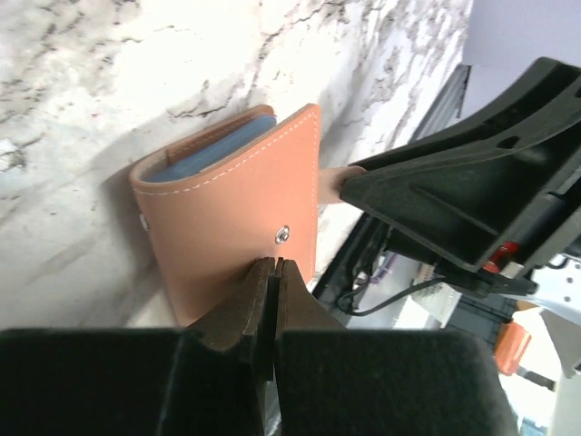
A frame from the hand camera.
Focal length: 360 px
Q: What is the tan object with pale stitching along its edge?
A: It is a small wallet or card holder that looks like leather.
Q: Between the spot at (260, 163) and the spot at (415, 207), which is at greater depth?
A: The spot at (415, 207).
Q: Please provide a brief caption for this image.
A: Robotic grippers handling a tan wallet
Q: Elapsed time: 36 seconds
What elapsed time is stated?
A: 36 seconds
Q: Which one is closer to the lens, the card holder at pixel (227, 200) or the spot at (529, 24), in this image?
A: The card holder at pixel (227, 200).
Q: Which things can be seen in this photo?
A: The photo shows a tan wallet, a marble-patterned surface, black gripper parts and a dark cable.
